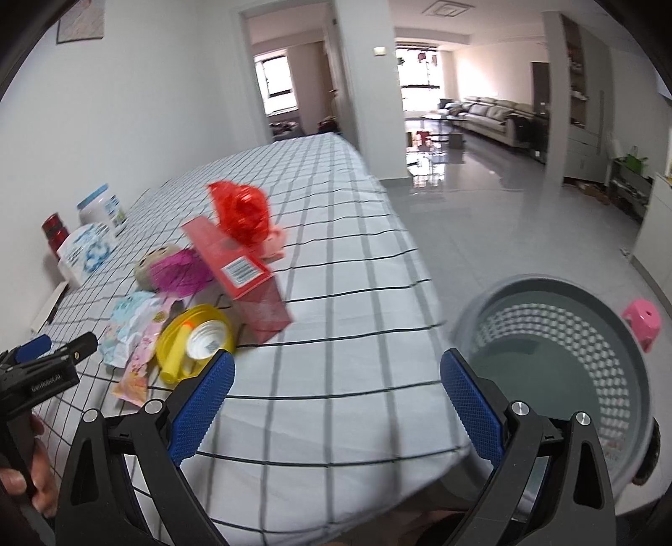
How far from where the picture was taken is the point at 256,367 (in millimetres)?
180

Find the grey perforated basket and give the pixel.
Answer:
(558,370)

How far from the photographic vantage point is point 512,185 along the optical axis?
6.912 feet

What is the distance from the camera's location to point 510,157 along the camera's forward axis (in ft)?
9.393

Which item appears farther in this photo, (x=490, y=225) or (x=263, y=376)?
(x=490, y=225)

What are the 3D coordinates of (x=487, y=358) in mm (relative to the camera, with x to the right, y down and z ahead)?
(202, 96, 295)

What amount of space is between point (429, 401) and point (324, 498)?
8.6 cm

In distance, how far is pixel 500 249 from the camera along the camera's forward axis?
1.370m

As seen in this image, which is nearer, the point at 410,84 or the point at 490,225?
the point at 490,225

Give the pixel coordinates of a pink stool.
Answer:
(642, 317)

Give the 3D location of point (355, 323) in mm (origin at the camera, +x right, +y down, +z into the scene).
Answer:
(14, 28, 199)

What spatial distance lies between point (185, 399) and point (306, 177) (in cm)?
49.4

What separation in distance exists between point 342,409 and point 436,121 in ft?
19.168

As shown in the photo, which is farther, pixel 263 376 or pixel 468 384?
pixel 263 376

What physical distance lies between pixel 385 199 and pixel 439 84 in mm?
6939

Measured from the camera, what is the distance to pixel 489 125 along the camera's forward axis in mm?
3285

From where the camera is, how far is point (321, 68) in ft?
13.502

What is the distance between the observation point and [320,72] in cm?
418.1

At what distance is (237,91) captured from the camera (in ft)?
5.170
